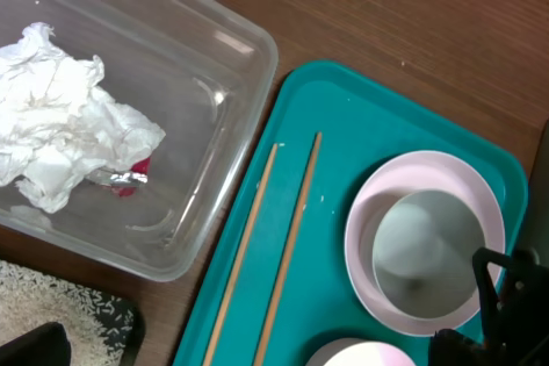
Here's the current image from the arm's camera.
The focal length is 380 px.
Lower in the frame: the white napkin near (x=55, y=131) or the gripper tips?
The gripper tips.
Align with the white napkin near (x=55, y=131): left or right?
Left.
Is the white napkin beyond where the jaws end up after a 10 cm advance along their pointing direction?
Yes.
